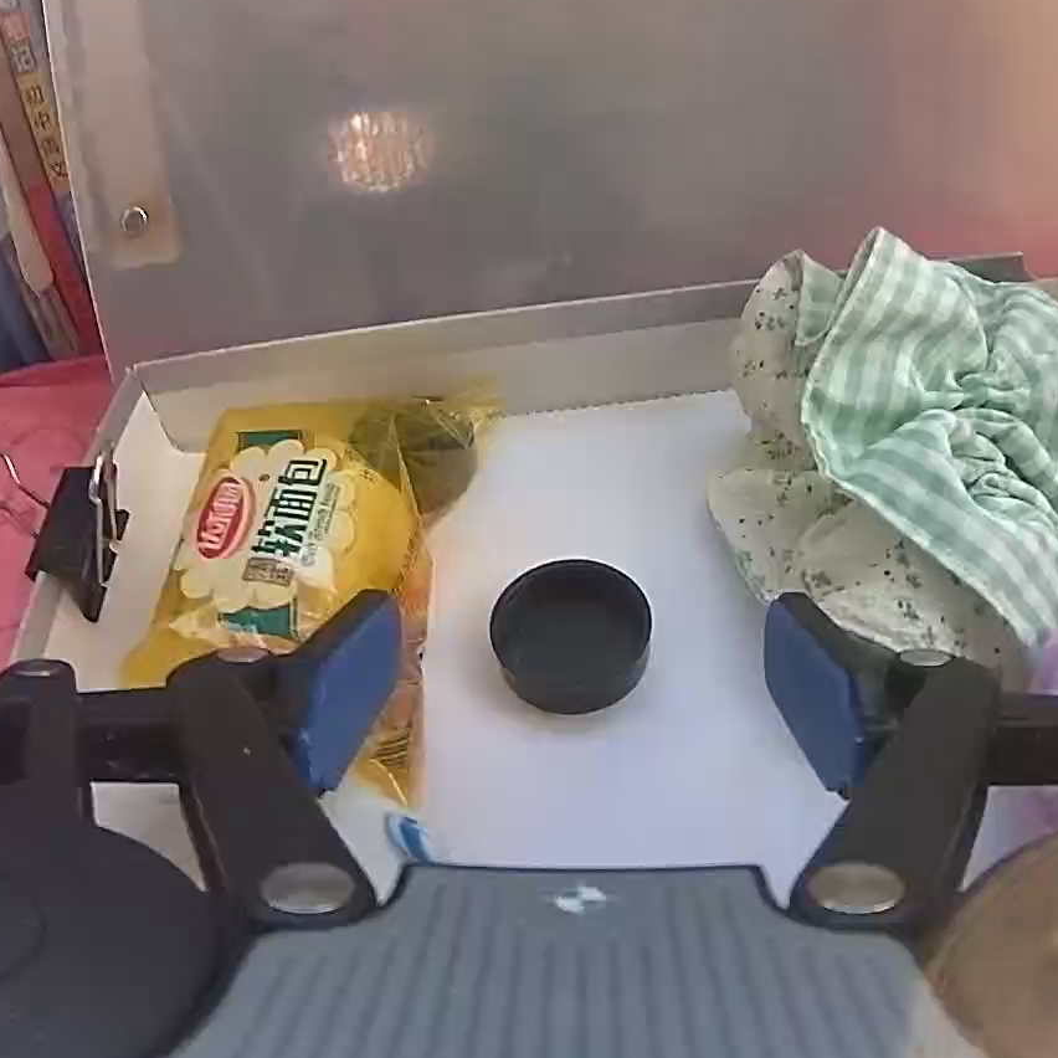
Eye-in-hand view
To keep the black cap @ (571, 635) from colliding with the yellow snack packet @ (288, 535), which sideways direction in the image should it not be moved, left or right?
left
Rotate the picture 90 degrees anticlockwise: which edge, bottom or top, is the yellow snack packet @ (288, 535) now closer to?
bottom
From the camera's view, which side of the green gingham scrunchie faces away from the black cap @ (571, 635), left or right, so a sideways reach there won't hit the black cap @ (571, 635)?
right
If the image is rotated 180 degrees, which side of the black binder clip does the green gingham scrunchie end up on: right or left?
left
With y pointing up, when moving the mouse from the black cap @ (571, 635) to the green gingham scrunchie, is the vertical offset negative or positive?
positive
